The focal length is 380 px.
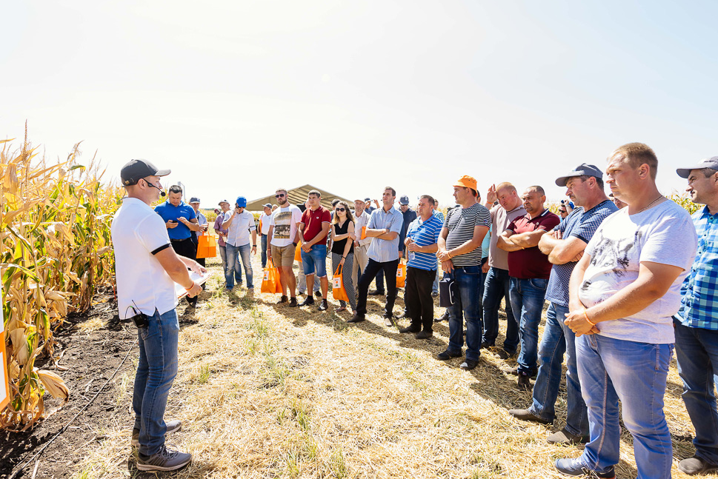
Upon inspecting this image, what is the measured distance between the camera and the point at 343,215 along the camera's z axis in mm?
7024

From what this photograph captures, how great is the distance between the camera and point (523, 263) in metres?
4.27

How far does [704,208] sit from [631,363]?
1627 mm

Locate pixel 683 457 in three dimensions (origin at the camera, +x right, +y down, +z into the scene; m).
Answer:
(2.65, 1.80, 3.22)

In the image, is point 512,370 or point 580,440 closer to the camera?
point 580,440

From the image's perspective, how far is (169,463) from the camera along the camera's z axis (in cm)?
268

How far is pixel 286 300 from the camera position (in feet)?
25.4

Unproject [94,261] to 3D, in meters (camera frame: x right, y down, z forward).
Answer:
(-4.69, 0.40, 6.53)

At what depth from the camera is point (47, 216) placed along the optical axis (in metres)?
4.56

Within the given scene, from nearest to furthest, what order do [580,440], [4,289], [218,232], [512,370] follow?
1. [4,289]
2. [580,440]
3. [512,370]
4. [218,232]

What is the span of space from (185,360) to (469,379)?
3.53 meters

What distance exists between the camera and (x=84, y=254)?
6052 mm

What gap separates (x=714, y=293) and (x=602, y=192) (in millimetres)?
1060

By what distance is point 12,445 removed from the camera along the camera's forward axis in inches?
110

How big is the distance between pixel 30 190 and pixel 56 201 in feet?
5.54

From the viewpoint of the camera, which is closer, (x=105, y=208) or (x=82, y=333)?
(x=82, y=333)

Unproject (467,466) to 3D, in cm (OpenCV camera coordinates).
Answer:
(83, 175, 290)

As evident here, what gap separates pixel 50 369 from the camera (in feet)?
13.6

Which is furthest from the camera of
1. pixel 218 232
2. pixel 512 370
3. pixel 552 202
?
pixel 552 202

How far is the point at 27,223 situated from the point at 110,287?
5899 millimetres

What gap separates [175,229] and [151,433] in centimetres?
459

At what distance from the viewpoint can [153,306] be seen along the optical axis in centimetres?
253

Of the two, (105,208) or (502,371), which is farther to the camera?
(105,208)
